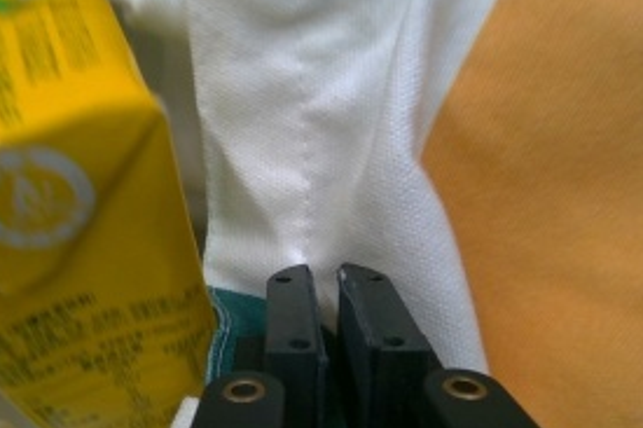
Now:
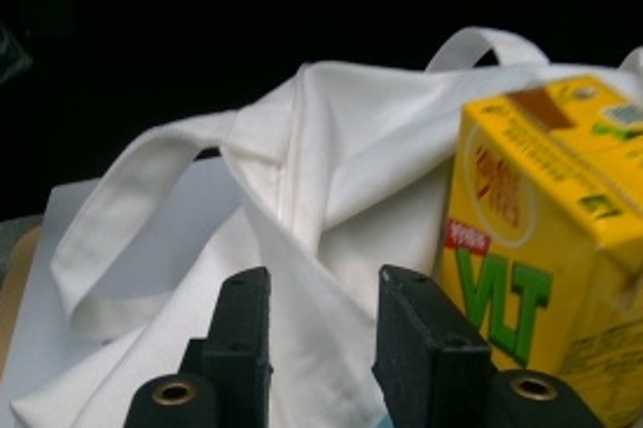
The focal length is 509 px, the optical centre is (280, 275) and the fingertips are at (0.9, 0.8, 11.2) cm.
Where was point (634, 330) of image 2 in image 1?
[84, 313]
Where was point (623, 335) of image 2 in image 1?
[69, 322]
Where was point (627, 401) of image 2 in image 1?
[166, 395]
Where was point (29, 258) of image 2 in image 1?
out of view
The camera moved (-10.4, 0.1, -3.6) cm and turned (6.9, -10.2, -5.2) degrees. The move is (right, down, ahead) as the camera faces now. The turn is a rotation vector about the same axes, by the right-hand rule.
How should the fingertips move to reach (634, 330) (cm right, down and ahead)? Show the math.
Match in image 1: (84, 313)
Lens distortion: small
Without the rotation = (84, 313) rotated by (-6.9, 10.2, 5.2) degrees = (175, 359)
Shift in x = 175 - 634 = -459 px
Pixels from centre = 175 - 280 = -105 px
Depth = (focal length · move right - pixels from centre · move ahead) / shift = (509 · (-10.4) - (-105) · (-3.6)) / (-459) = (-5293.6 - 378) / (-459) = -5671.6 / (-459) = 12.4 cm
Right of the camera = (x - centre x) · depth / focal length = (634 - 280) · 12.4 / 509 = 8.6 cm
Down from the camera = (y - centre y) · depth / focal length = (330 - 275) · 12.4 / 509 = 1.3 cm
Offset = (right, down, depth) - fingertips = (8.6, 1.3, 12.4) - (0.9, 0.8, 11.2) = (7.7, 0.5, 1.2) cm
Would the fingertips close on that exact spot? no
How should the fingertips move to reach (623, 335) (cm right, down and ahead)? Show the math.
Match in image 1: (69, 322)
Lens distortion: small
Without the rotation = (69, 322) rotated by (-6.9, 10.2, 5.2) degrees = (161, 366)
Shift in x = 161 - 623 = -462 px
Pixels from centre = 161 - 280 = -119 px
Depth = (focal length · move right - pixels from centre · move ahead) / shift = (509 · (-10.4) - (-119) · (-3.6)) / (-462) = (-5293.6 - 428.4) / (-462) = -5722 / (-462) = 12.4 cm
Right of the camera = (x - centre x) · depth / focal length = (623 - 280) · 12.4 / 509 = 8.4 cm
Down from the camera = (y - centre y) · depth / focal length = (335 - 275) · 12.4 / 509 = 1.5 cm
Offset = (right, down, depth) - fingertips = (8.4, 1.5, 12.4) - (0.9, 0.8, 11.2) = (7.5, 0.7, 1.2) cm
Would the fingertips close on that exact spot? no
